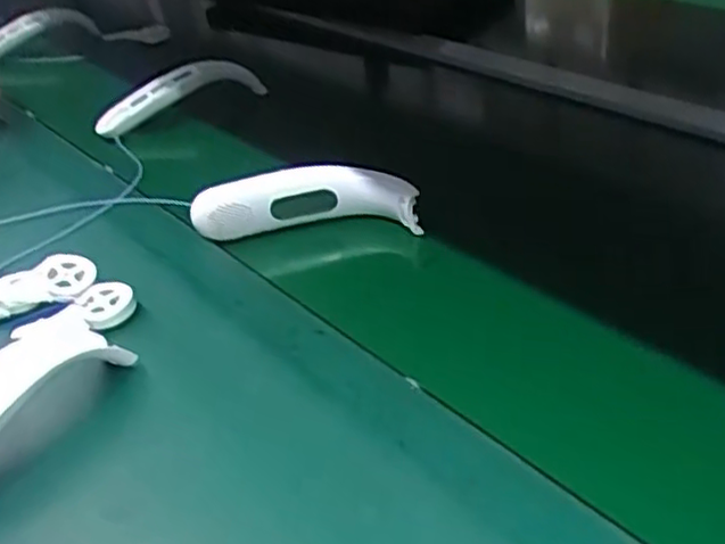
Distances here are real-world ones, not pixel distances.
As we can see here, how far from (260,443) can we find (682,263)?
2.771 ft

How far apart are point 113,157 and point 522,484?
0.644 meters

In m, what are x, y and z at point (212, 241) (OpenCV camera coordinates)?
(-0.133, -0.027, 0.684)

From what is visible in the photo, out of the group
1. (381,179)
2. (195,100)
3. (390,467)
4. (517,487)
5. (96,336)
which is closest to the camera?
(517,487)

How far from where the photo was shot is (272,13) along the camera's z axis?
1.250 m

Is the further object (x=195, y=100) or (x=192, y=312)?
(x=195, y=100)

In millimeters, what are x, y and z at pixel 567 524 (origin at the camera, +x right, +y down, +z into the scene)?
(106, 131, 390)

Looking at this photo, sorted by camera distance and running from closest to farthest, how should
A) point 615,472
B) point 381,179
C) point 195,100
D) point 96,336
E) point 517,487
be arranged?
point 517,487 < point 615,472 < point 96,336 < point 381,179 < point 195,100

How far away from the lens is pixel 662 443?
1.614ft

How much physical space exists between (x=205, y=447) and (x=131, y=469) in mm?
49

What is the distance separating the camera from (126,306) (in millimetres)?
614

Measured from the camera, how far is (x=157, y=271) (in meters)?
0.673

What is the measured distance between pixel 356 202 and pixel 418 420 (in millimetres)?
261

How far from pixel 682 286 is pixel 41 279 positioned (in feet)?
3.077

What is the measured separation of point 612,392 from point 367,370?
17.2cm

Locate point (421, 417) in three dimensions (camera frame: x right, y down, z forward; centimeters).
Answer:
(3.7, 9.0, 47.2)

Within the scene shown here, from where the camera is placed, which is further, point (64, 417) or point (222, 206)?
point (222, 206)

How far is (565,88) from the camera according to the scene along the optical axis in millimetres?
820

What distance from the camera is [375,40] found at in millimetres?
1071

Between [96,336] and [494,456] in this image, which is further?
[96,336]

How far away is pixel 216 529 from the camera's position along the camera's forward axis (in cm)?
45.2

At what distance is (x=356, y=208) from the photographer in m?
0.681

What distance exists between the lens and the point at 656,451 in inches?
19.51
